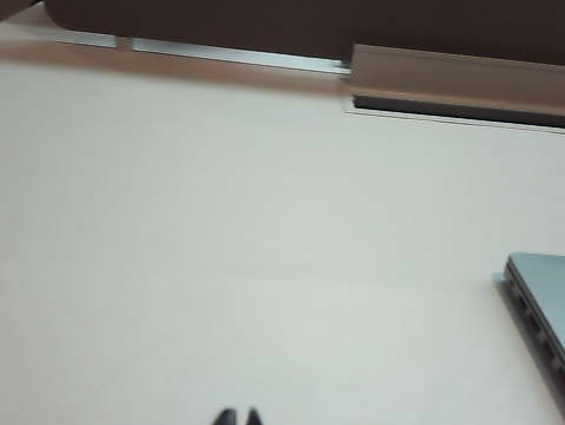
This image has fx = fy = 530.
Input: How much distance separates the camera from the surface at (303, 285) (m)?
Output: Approximately 0.367 m.
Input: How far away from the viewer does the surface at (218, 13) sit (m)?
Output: Approximately 0.765 m.
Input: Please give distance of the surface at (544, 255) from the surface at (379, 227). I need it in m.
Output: Approximately 0.124 m.
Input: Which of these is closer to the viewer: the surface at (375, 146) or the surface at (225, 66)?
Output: The surface at (375, 146).
